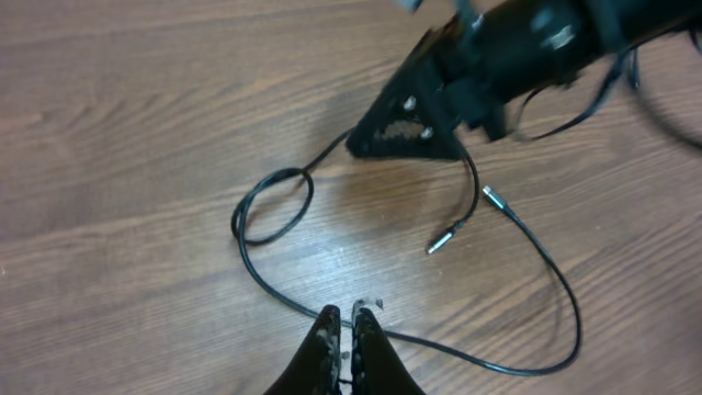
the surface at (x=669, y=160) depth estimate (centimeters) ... 44.4
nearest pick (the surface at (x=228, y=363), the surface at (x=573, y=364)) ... surface at (x=228, y=363)
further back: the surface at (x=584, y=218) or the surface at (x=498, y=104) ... surface at (x=584, y=218)
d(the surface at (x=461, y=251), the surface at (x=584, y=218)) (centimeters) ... 15.6
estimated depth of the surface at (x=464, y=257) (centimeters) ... 35.2
